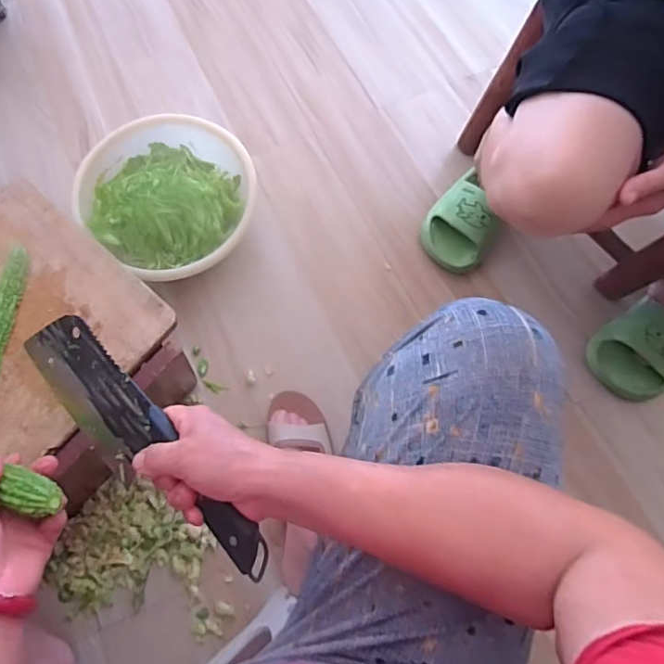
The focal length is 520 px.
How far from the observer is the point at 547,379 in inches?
17.31

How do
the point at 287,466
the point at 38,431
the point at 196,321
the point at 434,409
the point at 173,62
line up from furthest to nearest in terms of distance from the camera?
the point at 173,62, the point at 196,321, the point at 38,431, the point at 434,409, the point at 287,466

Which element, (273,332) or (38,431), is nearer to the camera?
(38,431)

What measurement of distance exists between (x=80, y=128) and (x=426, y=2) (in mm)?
774

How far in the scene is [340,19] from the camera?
3.299ft

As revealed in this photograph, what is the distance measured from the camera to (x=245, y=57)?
3.063 feet

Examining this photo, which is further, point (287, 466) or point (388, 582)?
point (388, 582)

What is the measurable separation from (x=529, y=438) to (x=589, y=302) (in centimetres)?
55.1

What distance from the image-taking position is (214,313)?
2.728ft

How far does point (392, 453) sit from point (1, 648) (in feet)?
1.026

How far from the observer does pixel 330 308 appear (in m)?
0.861

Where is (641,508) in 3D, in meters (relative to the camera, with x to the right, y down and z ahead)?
(0.398, 0.221, 0.842)

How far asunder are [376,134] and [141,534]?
770 millimetres

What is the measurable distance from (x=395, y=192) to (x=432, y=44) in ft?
1.194

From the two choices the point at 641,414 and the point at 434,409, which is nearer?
the point at 434,409

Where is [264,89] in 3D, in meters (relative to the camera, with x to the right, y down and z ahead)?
(-0.130, -0.472, 0.930)

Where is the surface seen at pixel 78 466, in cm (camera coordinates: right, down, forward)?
(-36.0, 18.6, 71.4)

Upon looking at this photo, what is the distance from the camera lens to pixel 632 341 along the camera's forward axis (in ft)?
2.851

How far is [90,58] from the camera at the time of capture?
2.939ft

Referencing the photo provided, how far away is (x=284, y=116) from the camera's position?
0.930m

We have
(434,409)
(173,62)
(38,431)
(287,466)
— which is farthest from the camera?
(173,62)

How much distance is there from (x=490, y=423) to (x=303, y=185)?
1.956 ft

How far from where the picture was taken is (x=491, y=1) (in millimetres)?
1068
